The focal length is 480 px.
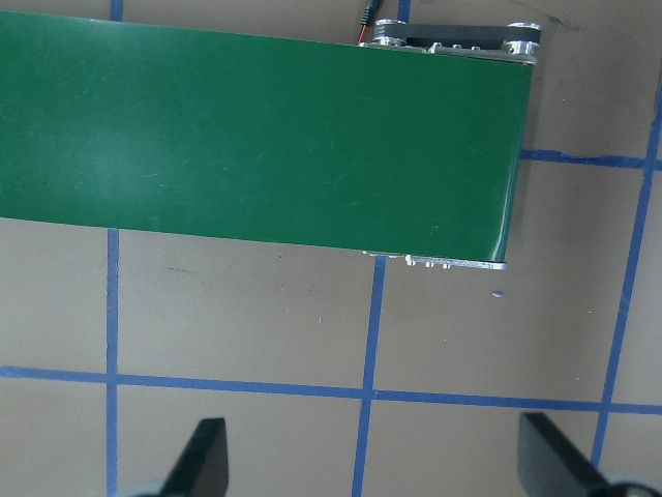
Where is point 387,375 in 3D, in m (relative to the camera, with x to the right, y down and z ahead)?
(0.051, 0.124, 0.465)

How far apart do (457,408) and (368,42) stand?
353 millimetres

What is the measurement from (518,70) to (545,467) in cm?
30.7

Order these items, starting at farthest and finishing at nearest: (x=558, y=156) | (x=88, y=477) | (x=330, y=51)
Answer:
1. (x=88, y=477)
2. (x=558, y=156)
3. (x=330, y=51)

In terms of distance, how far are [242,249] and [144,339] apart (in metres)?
0.129

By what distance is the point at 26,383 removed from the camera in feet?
1.500

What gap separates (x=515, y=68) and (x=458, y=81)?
43mm

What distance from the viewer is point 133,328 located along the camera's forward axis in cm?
45.1

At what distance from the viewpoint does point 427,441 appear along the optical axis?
47.9 cm

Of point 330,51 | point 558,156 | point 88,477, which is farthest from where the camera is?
point 88,477

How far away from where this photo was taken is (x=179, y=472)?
0.114m

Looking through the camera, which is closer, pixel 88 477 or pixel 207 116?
pixel 207 116

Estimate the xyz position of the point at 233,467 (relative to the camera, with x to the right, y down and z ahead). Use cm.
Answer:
(-10.2, 22.0, 47.8)

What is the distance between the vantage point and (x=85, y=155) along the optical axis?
35.6 centimetres

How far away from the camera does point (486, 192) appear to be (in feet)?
1.212

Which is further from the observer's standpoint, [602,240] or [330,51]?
[602,240]

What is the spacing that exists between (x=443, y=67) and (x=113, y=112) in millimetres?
246

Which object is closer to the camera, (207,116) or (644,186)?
(207,116)

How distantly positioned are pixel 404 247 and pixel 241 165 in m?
0.140

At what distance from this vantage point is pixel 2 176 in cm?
35.6

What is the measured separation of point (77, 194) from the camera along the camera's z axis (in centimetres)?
35.9

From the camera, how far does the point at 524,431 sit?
14.0cm

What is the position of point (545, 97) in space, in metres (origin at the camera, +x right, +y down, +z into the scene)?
(0.187, -0.133, 0.425)
